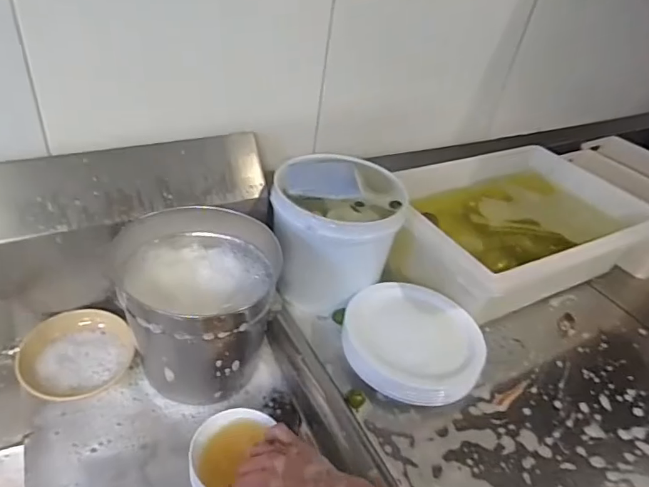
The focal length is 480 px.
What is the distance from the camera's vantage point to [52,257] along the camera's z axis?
624 mm

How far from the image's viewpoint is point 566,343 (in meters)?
0.78

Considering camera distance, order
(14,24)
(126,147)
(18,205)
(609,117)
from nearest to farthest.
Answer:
(14,24)
(18,205)
(126,147)
(609,117)

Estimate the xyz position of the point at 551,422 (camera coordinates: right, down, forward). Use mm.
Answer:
(291, 231, 652)

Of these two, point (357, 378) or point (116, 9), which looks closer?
point (116, 9)

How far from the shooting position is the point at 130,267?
0.60 metres

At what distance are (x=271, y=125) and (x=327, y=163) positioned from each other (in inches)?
4.10

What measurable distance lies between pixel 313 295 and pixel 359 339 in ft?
0.36

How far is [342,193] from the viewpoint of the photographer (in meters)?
0.69

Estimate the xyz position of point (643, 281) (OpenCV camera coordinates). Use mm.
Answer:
(564, 67, 910)

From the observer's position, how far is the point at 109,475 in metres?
0.55

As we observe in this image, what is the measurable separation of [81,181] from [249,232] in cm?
22.7

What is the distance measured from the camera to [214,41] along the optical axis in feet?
2.11

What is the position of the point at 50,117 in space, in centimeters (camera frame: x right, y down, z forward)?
(-34.2, -15.7, 57.5)

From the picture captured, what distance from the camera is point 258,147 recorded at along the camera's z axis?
2.395 feet

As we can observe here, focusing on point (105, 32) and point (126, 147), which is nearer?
point (105, 32)

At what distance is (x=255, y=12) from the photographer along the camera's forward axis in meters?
0.64

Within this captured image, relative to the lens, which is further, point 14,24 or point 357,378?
point 357,378

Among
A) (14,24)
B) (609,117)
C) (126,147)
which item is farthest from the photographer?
(609,117)

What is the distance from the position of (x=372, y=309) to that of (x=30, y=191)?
1.560 ft

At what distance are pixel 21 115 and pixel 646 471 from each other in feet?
2.85

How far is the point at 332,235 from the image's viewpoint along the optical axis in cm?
64.0

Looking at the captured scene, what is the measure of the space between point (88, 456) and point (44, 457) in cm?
5.2
